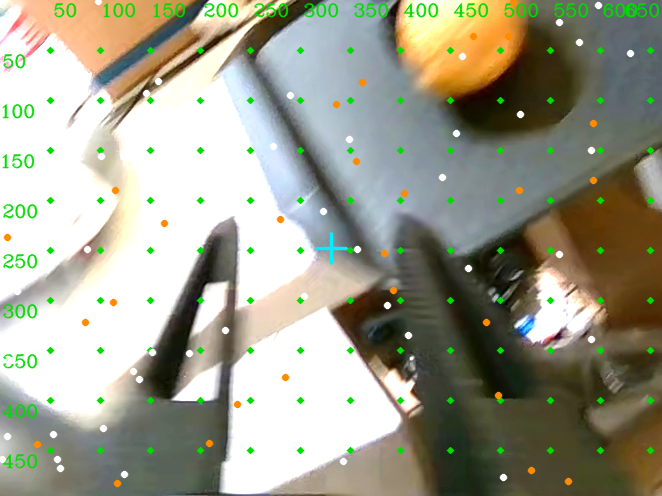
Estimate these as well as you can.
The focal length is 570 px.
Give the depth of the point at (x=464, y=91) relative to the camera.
30.3 centimeters.

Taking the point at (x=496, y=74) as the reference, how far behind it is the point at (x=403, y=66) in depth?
7.1 centimeters.

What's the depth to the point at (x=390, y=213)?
29.7 centimeters.

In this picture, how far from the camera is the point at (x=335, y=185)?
32.8 centimeters.

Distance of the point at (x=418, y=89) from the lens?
34.9 centimeters.

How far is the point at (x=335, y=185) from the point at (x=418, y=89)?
8.2 centimeters.

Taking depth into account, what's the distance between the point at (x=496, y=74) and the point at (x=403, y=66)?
8.6 centimeters.

